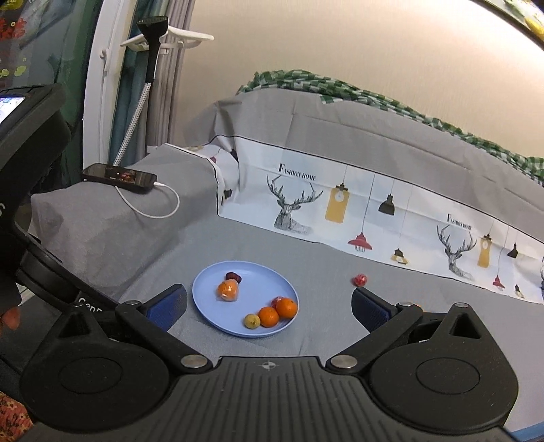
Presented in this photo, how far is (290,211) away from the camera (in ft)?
2.663

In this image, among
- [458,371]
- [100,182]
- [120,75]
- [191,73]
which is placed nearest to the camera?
[458,371]

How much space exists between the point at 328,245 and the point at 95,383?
0.718 meters

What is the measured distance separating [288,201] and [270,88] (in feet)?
1.419

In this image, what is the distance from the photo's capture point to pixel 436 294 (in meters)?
0.577

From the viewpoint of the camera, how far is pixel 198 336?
1.218 feet

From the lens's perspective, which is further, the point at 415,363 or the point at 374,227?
the point at 374,227

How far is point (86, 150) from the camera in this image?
0.940 metres

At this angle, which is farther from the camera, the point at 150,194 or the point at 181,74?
the point at 181,74

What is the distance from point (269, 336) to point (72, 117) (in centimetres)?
151.3

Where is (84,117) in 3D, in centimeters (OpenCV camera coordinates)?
(-86.5, -51.4, 86.6)

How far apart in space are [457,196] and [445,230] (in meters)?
0.131

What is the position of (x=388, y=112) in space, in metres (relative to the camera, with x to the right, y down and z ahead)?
(0.413, -0.408, 0.759)

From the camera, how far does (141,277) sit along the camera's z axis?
449mm

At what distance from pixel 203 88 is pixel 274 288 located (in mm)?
975

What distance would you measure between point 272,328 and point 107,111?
3.718 feet

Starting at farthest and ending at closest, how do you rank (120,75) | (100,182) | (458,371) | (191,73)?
(191,73) → (120,75) → (100,182) → (458,371)

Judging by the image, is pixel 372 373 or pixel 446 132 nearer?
pixel 372 373

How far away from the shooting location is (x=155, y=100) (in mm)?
831

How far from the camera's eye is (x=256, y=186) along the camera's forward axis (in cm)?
82.6

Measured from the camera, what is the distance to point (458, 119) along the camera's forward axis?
751 mm

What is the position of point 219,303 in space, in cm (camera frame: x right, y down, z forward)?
(-9.3, 13.7, 44.4)

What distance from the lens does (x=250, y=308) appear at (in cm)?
44.8
